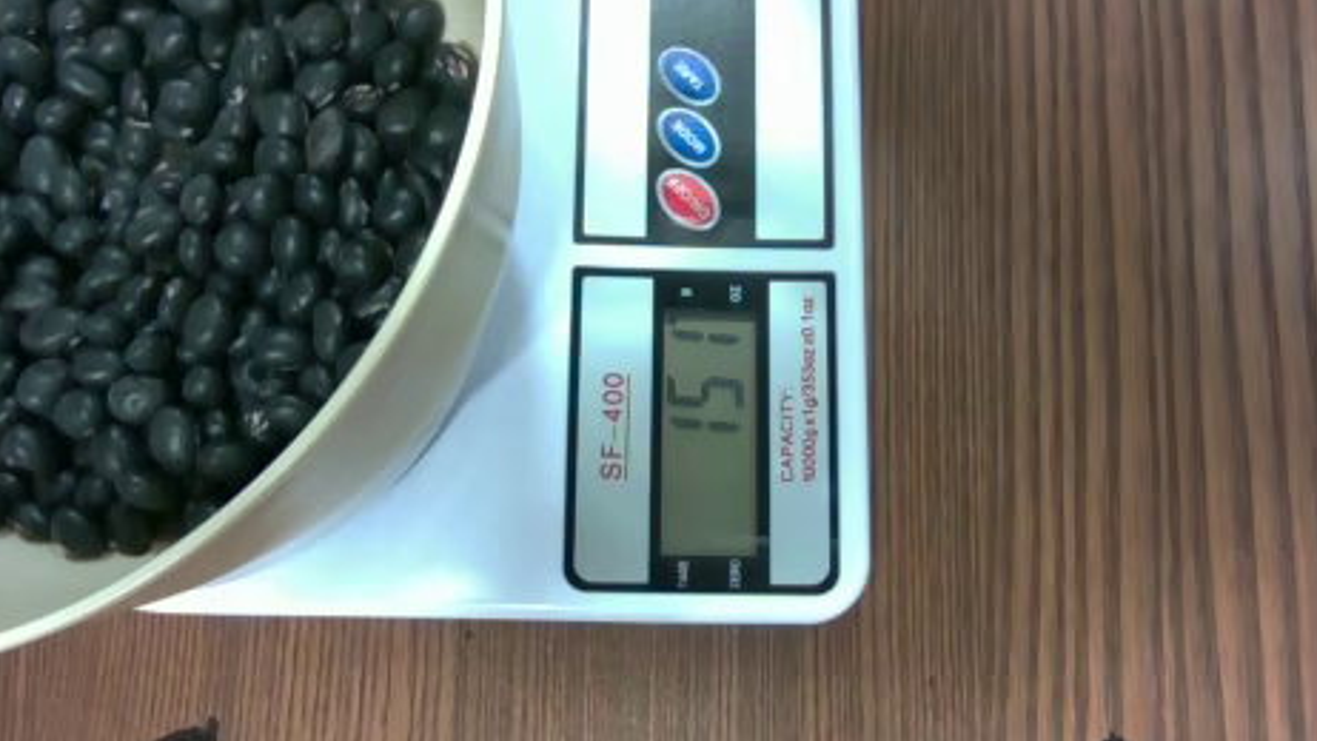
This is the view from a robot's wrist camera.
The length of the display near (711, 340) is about 2.0 inches.
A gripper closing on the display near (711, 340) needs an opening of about 0.8 inches.
